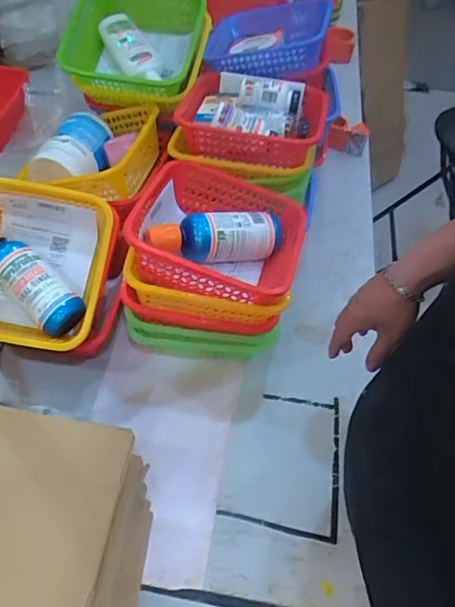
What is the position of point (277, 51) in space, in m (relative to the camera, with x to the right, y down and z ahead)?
(0.088, -0.444, 0.883)

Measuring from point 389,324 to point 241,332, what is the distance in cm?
20.4

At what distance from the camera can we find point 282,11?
102.2 centimetres

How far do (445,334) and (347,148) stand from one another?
93.0 cm

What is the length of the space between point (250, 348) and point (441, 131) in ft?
4.059

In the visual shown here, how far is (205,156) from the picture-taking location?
30.42 inches

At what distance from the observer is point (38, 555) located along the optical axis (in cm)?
46.5

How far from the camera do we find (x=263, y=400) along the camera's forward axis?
76.3 cm

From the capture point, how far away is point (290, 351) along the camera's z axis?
32.39 inches

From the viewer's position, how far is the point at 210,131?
74.7 cm

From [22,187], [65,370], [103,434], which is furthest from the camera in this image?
[65,370]

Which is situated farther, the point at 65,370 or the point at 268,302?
the point at 65,370

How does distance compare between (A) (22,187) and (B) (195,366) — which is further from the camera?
(B) (195,366)

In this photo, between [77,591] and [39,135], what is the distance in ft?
3.261

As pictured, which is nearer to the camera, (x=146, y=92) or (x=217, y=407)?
(x=217, y=407)

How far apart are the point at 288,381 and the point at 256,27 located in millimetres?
711

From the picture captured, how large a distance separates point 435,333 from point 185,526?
451mm

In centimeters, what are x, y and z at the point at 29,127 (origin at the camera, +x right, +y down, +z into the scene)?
(-44.4, -39.5, 110.6)

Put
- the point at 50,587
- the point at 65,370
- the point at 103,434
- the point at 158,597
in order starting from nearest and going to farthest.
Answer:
the point at 50,587 < the point at 103,434 < the point at 158,597 < the point at 65,370

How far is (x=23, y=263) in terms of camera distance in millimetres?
679

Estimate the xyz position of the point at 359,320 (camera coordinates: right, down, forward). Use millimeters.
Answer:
(154, 20, 594)

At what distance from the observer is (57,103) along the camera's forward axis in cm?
114.2

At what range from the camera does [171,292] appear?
0.642 m
